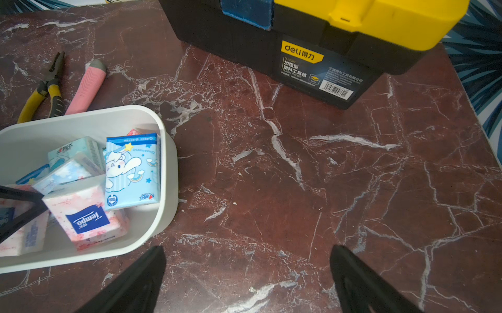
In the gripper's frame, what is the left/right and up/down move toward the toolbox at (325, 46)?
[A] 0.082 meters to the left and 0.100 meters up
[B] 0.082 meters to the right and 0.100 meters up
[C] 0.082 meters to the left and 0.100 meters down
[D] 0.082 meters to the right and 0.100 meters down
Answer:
B
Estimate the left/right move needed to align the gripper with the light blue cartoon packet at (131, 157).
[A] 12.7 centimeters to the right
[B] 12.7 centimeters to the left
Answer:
B
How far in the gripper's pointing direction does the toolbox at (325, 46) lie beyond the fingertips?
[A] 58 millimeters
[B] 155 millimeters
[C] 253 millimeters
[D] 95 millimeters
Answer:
B
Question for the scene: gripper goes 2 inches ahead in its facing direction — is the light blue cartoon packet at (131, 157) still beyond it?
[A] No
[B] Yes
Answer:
B
